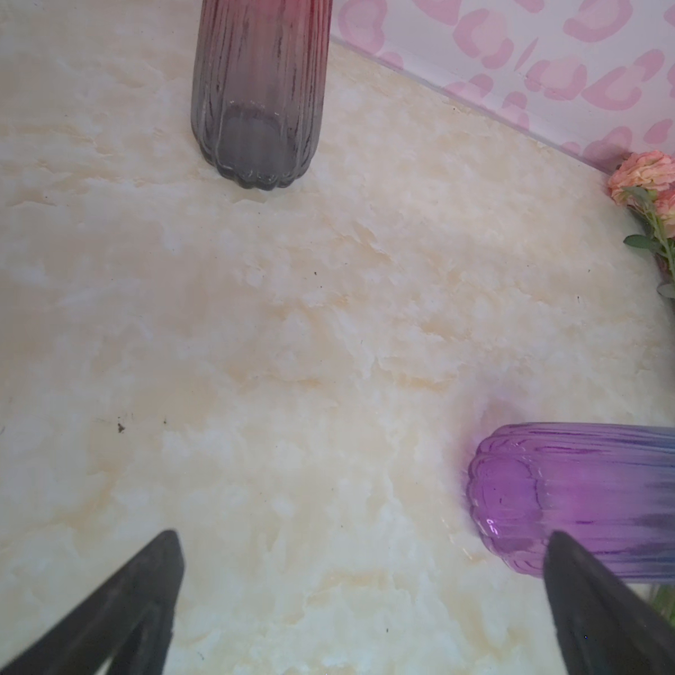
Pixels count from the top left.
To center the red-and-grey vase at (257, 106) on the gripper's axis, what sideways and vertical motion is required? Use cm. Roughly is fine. left by 7, up by 10
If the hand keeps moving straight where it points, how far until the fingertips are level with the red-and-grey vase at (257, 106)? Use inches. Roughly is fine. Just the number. 10
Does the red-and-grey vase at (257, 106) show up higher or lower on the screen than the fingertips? higher
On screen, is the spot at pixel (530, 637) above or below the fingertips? below
